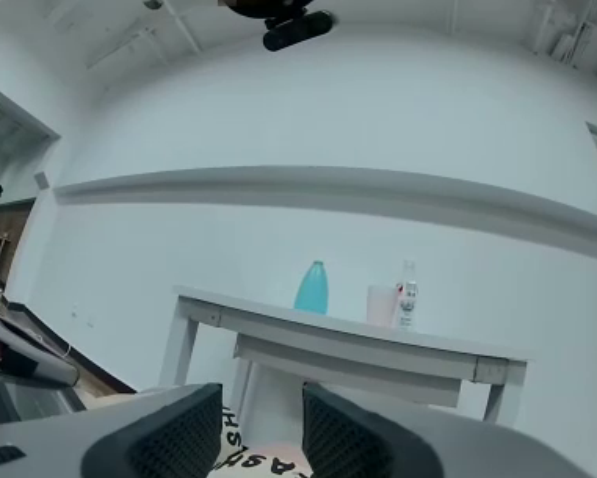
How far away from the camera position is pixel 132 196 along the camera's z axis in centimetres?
161.5

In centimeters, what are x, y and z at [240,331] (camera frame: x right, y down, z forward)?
(-12.4, 20.0, 47.7)

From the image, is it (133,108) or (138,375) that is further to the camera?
(133,108)

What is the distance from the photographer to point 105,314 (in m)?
1.242

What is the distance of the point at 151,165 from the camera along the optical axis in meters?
1.470

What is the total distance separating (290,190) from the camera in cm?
132.9

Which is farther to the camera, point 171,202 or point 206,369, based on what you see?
point 171,202

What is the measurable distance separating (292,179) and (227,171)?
37.7 cm

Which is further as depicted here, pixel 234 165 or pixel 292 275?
pixel 234 165

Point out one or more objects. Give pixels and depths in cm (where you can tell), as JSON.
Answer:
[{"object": "teal container", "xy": [311, 286], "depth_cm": 56.7}, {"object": "white table", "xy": [345, 339], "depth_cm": 42.9}, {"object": "small clear bottle", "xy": [405, 296]}]

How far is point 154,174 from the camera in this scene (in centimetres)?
145.4

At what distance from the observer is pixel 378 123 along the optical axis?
3.943 feet

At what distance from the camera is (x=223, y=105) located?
1.535 metres

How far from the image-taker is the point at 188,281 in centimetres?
122.5

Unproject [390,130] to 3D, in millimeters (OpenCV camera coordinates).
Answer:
(478, -556, 1168)

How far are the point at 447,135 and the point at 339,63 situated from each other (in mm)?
892

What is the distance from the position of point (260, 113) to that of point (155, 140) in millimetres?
858

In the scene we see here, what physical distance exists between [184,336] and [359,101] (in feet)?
4.730
